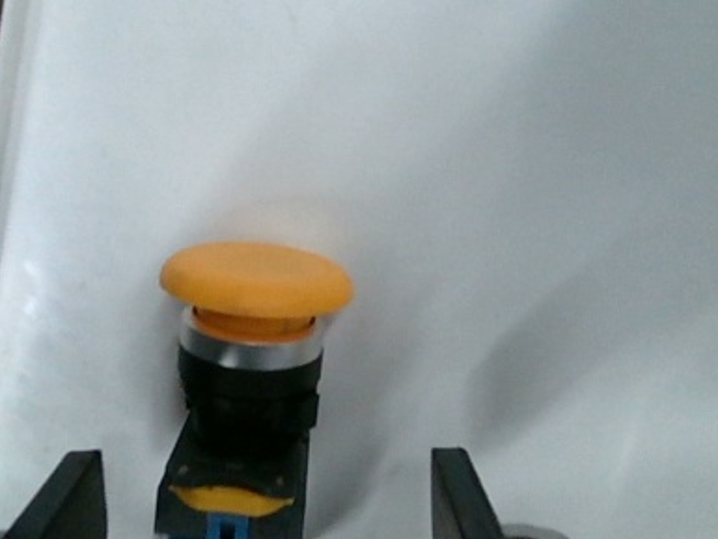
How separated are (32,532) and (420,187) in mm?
114

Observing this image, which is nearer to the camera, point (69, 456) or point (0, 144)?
point (69, 456)

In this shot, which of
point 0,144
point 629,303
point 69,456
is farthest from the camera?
point 629,303

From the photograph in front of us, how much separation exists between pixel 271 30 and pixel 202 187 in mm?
43

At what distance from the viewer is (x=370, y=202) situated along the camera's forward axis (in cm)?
18.4

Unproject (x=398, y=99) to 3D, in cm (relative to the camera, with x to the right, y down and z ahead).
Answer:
(1.0, -4.2, 17.7)

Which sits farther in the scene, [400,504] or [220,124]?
[400,504]

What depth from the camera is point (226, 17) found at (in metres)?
0.170

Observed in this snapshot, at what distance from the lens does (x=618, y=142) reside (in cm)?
18.2

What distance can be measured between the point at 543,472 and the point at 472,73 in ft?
0.362

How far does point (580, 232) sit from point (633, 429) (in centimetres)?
5.8

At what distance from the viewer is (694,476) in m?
0.209

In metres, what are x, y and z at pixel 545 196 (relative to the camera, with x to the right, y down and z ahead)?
(0.047, -0.019, 0.185)

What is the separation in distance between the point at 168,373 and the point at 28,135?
0.072 meters

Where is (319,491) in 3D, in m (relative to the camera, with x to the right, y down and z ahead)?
(-0.011, 0.062, 0.207)

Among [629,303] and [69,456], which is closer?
[69,456]

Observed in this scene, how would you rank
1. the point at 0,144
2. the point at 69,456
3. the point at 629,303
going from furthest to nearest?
the point at 629,303 → the point at 0,144 → the point at 69,456

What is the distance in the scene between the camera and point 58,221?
0.597 feet

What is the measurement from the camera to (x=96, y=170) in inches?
7.03

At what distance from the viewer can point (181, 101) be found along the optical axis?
17.5 centimetres

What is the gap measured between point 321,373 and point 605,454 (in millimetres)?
81

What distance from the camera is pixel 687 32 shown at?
0.175 metres

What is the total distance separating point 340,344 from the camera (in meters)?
0.193
